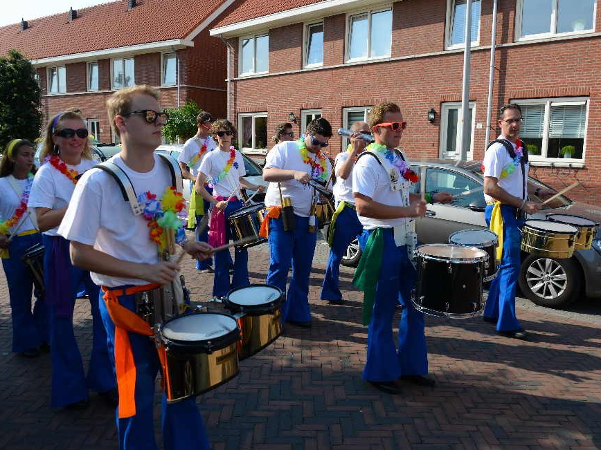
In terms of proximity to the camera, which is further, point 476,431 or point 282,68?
point 282,68

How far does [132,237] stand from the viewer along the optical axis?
254 centimetres

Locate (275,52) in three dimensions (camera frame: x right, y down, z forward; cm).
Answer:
(-96, -671, 2083)

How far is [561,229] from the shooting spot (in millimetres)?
5170

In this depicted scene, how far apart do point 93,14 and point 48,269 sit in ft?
111

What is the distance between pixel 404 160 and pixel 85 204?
2.44 meters

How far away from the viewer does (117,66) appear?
93.1ft

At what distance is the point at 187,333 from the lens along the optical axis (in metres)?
2.47

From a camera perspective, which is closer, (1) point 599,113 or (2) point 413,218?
(2) point 413,218

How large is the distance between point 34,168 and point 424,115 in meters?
13.6

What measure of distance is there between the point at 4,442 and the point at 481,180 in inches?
231

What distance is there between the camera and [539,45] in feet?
46.1

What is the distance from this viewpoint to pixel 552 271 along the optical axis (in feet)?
21.1

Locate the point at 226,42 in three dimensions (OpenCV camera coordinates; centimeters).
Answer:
(-312, -765, 2246)

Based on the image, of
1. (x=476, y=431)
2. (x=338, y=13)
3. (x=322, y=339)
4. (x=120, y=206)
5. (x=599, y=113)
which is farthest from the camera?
(x=338, y=13)

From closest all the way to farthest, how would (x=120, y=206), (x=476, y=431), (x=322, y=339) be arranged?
(x=120, y=206) → (x=476, y=431) → (x=322, y=339)

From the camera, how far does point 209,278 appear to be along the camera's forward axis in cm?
770

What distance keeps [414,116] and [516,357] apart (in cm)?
1290

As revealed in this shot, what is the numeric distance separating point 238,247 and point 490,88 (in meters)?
11.9

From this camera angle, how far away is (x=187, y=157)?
791 centimetres

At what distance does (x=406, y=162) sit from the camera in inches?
161

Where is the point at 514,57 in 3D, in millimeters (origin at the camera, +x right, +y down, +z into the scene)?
(5722, -4490, 14526)

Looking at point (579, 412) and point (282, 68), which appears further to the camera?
point (282, 68)
